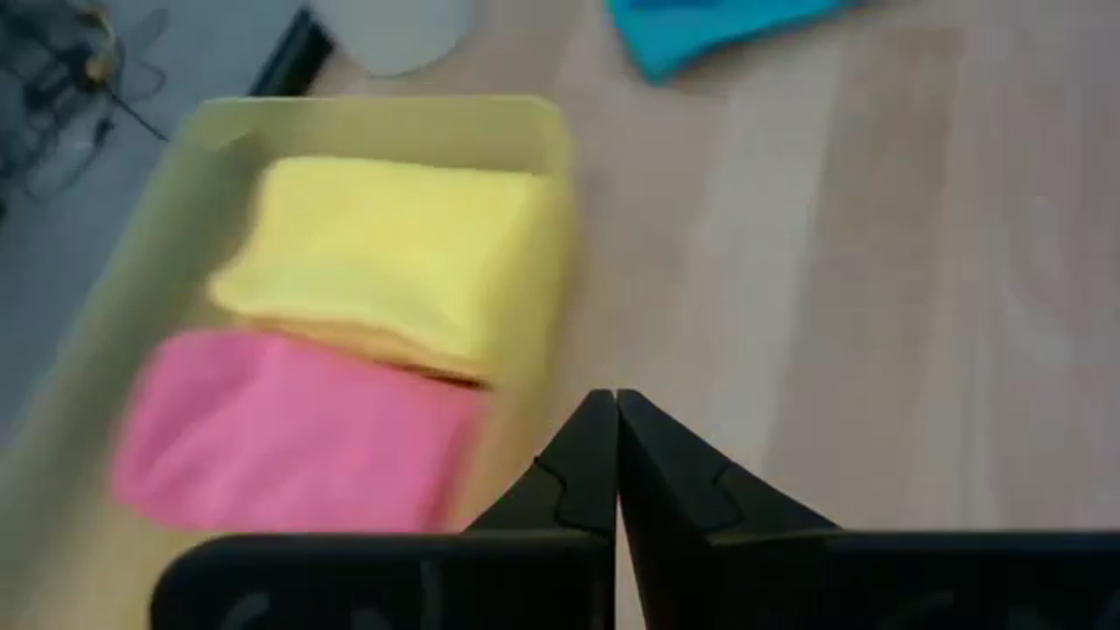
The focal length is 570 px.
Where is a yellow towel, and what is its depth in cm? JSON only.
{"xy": [371, 268], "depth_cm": 22.9}
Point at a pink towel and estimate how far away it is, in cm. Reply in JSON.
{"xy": [289, 438], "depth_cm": 21.0}
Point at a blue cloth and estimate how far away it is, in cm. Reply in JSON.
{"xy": [674, 28], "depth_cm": 27.5}
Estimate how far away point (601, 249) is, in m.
0.26
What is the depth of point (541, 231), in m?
0.23
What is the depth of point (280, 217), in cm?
25.6
